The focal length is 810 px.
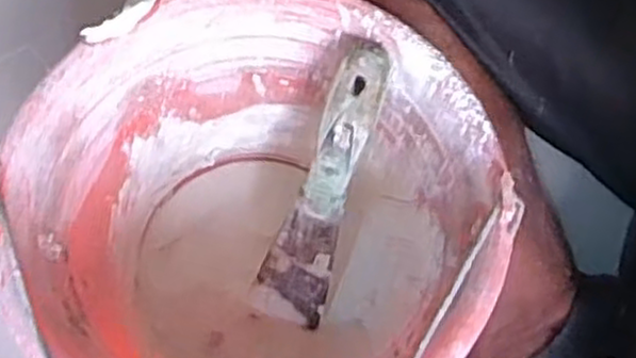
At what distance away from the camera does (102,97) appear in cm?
43.7

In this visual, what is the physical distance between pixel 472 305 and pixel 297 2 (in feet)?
0.598

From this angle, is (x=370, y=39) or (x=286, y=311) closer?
(x=370, y=39)

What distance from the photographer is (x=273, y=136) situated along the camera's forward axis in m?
0.539

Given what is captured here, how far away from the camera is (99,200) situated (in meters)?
0.484

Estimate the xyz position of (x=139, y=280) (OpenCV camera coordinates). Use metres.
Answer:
(-0.117, 0.067, 0.529)

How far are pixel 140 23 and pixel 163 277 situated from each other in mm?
189

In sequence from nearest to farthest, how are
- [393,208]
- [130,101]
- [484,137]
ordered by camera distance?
[484,137]
[130,101]
[393,208]

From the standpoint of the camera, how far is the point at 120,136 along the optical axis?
0.473 m

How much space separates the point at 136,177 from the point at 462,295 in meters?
0.228

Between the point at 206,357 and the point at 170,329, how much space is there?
3.0 centimetres

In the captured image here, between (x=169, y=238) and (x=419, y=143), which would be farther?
(x=169, y=238)

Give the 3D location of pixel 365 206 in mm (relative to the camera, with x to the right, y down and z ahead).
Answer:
(31, 18, 525)

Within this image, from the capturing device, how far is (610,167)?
1.662ft

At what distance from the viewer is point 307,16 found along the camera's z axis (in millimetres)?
439

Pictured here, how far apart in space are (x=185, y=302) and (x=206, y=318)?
0.058 feet

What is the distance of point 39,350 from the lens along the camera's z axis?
1.176 feet

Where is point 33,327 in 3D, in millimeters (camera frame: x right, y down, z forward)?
(-127, 66, 360)

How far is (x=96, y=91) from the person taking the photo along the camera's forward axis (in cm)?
43.0

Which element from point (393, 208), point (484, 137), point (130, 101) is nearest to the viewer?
point (484, 137)

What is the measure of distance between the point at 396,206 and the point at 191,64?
0.153 m

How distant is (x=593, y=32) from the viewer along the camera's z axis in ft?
1.556
